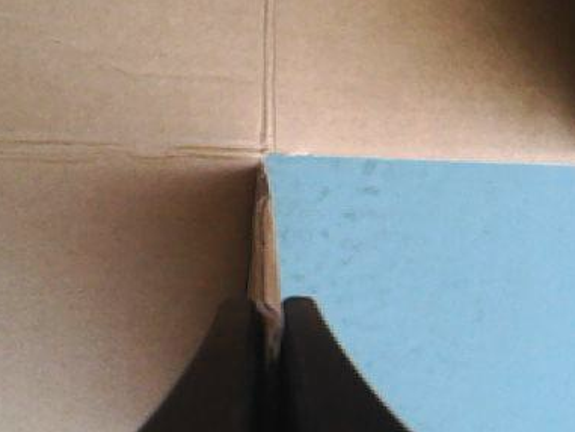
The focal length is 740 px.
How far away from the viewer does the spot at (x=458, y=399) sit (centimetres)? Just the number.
29.7
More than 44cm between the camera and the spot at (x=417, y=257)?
no
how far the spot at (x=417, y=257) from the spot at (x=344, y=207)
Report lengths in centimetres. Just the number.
3.8
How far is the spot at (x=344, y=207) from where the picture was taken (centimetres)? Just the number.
25.6
